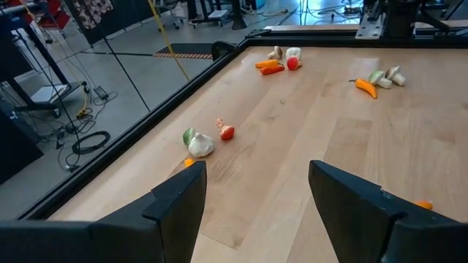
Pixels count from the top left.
The larger garlic bulb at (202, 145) is the target. Which way does the orange toy pepper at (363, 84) have to move in the image to reach it, right or left?
left
If we drive the gripper forward 14 cm, do the fingertips go past the point where they'd be even with the orange toy pepper?
no
Assess: does a 47 cm forward motion of the gripper leave the fingertips short of the larger garlic bulb?
no
To place the orange toy pepper at the larger garlic bulb, would a person move it down or up in the picture?
down
